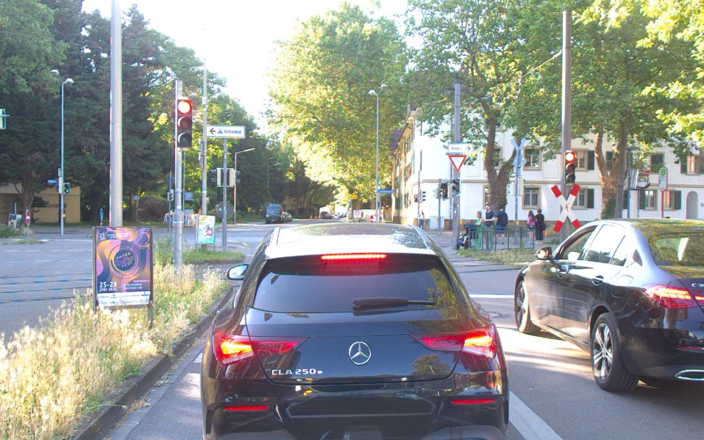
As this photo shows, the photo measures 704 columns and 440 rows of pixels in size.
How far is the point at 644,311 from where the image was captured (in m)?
5.76

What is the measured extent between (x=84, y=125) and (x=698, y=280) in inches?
2148

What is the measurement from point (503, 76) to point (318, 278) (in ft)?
130

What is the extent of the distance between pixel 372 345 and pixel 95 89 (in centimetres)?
5890

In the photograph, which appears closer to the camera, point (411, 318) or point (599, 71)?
point (411, 318)

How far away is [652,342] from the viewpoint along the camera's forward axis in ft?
17.8

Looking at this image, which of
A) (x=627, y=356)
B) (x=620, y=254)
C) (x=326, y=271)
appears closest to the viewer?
(x=326, y=271)

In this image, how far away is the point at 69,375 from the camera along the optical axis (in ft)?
18.1

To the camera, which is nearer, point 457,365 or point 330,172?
point 457,365

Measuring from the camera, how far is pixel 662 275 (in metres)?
5.74

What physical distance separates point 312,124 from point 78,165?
19230mm

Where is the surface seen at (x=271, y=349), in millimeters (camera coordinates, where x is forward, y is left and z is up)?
(3687, 409, -626)

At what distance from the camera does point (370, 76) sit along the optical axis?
61.6 m

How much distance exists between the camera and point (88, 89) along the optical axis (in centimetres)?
5547

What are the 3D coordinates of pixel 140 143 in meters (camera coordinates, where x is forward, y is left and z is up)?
(58.26, 17.05, 5.89)

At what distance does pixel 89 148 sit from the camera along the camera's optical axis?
54.9 meters

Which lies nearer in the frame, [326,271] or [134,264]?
[326,271]

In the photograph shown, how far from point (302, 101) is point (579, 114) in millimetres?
29794

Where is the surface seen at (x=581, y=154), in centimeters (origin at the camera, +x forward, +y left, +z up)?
(5926, -1870, 507)

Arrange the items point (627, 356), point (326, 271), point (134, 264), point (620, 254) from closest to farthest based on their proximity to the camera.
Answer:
point (326, 271)
point (627, 356)
point (620, 254)
point (134, 264)

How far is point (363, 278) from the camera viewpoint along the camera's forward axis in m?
3.95

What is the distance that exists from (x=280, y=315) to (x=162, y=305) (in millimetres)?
6773

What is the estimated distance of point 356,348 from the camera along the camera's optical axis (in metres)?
3.54
